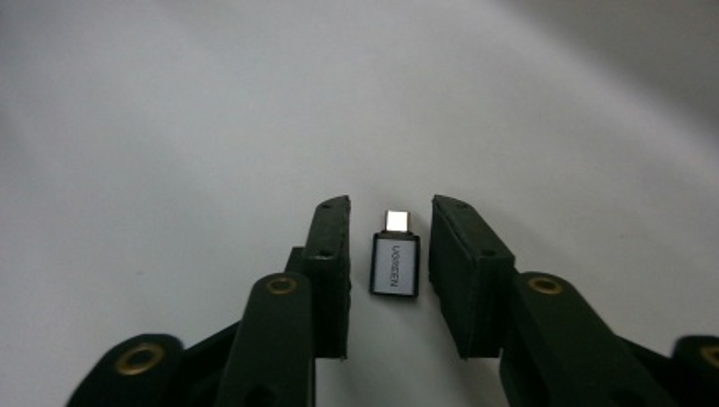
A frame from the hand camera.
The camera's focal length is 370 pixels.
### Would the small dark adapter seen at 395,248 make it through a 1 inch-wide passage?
yes

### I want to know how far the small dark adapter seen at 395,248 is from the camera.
4 inches

